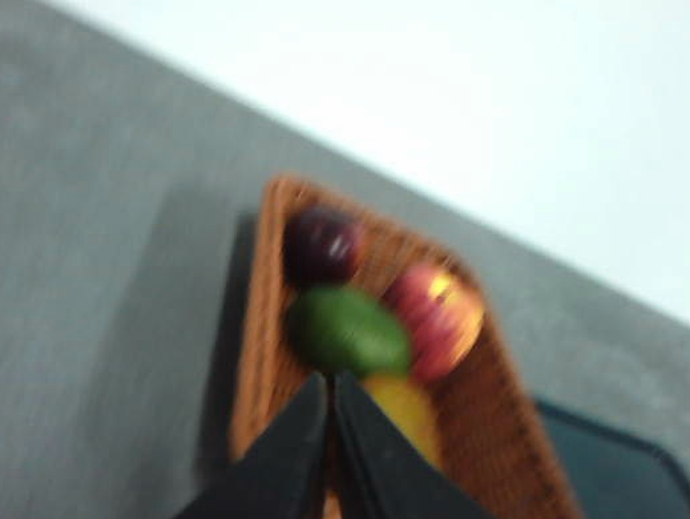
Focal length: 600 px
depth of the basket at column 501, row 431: 38.1 centimeters
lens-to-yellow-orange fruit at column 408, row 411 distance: 32.3 centimeters
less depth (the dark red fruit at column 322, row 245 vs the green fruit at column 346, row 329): the green fruit
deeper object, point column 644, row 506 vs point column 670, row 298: point column 670, row 298
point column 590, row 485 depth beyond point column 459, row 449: 8.0 centimeters
